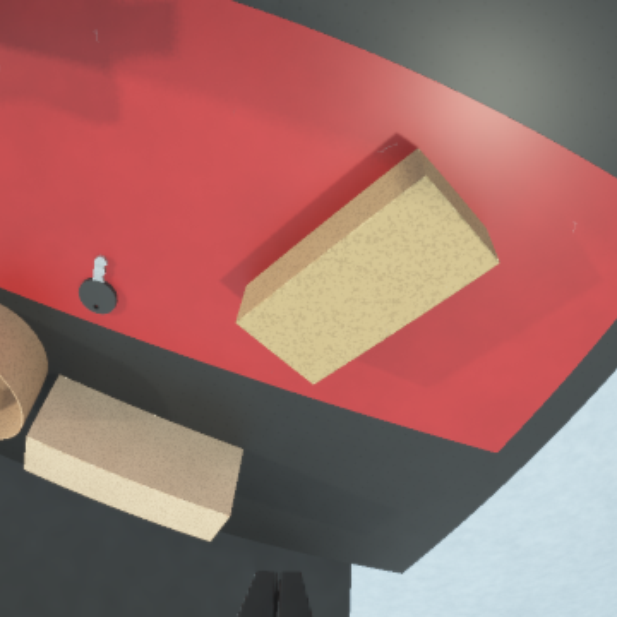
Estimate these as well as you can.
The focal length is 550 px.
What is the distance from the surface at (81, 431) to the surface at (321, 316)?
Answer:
8 in
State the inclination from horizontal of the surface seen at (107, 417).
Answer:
90 degrees
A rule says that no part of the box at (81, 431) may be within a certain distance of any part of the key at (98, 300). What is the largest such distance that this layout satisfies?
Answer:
3 in
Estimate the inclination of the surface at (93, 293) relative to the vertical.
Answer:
90 degrees
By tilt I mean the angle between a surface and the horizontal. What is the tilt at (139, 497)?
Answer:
0 degrees
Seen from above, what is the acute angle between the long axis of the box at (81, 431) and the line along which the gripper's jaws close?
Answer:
26 degrees
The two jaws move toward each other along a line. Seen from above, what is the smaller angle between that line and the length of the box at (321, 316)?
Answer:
44 degrees
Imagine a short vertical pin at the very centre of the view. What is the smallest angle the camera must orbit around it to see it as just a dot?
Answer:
37 degrees
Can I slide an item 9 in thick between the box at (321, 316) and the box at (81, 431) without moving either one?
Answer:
no
